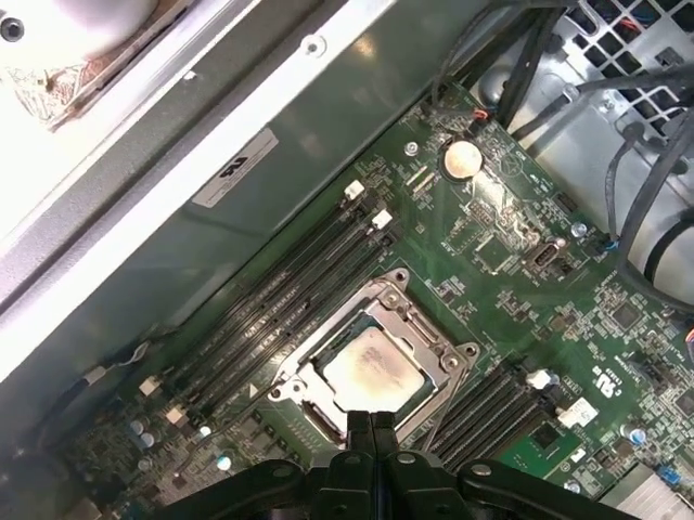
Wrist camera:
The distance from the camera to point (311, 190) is 225mm.
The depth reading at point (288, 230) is 235mm.
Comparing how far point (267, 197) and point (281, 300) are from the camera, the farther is point (281, 300).
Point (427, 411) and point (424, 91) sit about 171mm from each other.
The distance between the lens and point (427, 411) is 232mm.
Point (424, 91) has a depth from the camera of 228mm.
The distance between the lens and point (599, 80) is 235mm.
